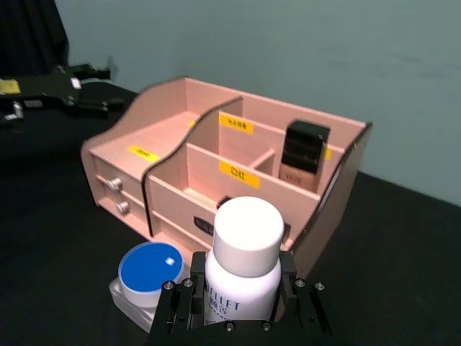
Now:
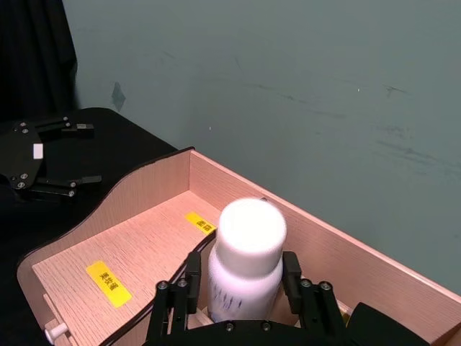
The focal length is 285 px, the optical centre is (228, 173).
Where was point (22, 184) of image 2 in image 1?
[71, 102]
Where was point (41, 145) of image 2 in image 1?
[77, 80]
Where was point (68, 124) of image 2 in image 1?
[91, 67]
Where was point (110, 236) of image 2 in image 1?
[137, 135]
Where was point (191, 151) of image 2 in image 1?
[186, 79]
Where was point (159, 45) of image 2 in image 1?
[146, 15]
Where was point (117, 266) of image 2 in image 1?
[146, 146]
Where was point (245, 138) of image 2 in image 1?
[225, 81]
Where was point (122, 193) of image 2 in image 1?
[141, 105]
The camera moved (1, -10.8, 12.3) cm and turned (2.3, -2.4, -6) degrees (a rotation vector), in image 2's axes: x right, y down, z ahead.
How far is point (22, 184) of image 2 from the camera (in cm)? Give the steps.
Same point in image 1: (71, 102)
Lens distortion: small
Corrected for the turn = (71, 102) rotated by (-2.3, 2.4, 6) degrees = (95, 101)
Parallax in y = 101 - 184 = -83 px
Pixels from centre = 101 - 173 = -72 px
Depth = (focal length · move down - pixels from centre · move ahead) / parallax = (285 · (-10.8) - (-72) · 12.3) / (-83) = (-3078 - (-885.6)) / (-83) = -2192.4 / (-83) = 26.4 cm
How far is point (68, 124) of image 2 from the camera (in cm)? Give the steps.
Same point in image 1: (91, 67)
Lens distortion: small
Corrected for the turn = (91, 67) rotated by (-2.3, 2.4, 6) degrees = (118, 69)
Parallax in y = 69 - 124 = -55 px
Pixels from centre = 69 - 173 = -104 px
Depth = (focal length · move down - pixels from centre · move ahead) / parallax = (285 · (-10.8) - (-104) · 12.3) / (-55) = (-3078 - (-1279.2)) / (-55) = -1798.8 / (-55) = 32.7 cm
